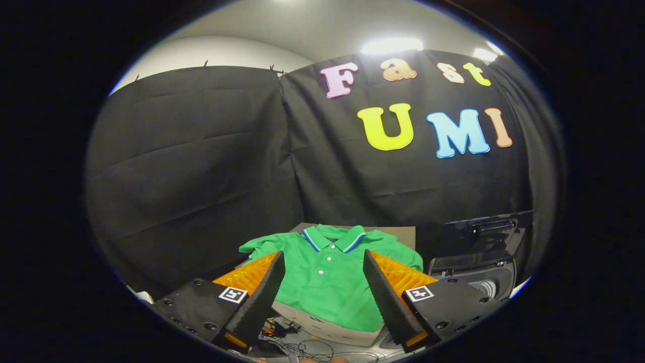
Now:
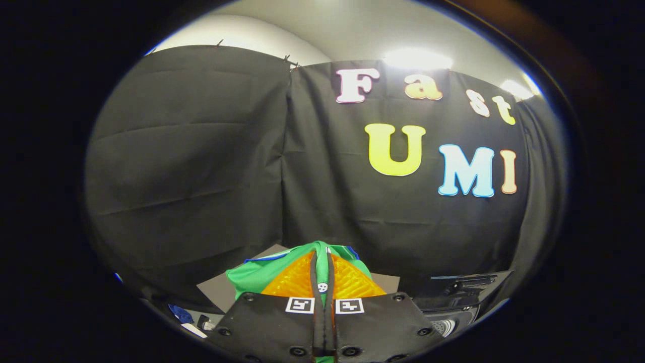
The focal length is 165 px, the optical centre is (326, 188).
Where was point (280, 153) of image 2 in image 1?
[288, 151]
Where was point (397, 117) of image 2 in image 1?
[383, 99]
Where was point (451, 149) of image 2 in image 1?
[438, 116]
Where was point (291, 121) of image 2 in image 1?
[290, 122]
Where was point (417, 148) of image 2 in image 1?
[407, 122]
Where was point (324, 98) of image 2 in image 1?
[315, 96]
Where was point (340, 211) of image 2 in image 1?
[354, 192]
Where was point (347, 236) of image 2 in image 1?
[366, 214]
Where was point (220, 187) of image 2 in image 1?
[242, 187]
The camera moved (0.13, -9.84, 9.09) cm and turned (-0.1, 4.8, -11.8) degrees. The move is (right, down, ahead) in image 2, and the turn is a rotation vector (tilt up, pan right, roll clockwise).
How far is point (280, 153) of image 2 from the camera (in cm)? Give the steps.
Same point in image 1: (288, 151)
Lens distortion: too large to triangulate
Estimated depth ≈ 92.1 cm
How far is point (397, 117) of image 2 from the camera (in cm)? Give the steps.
Same point in image 1: (383, 99)
Lens distortion: too large to triangulate
Estimated depth ≈ 77.6 cm
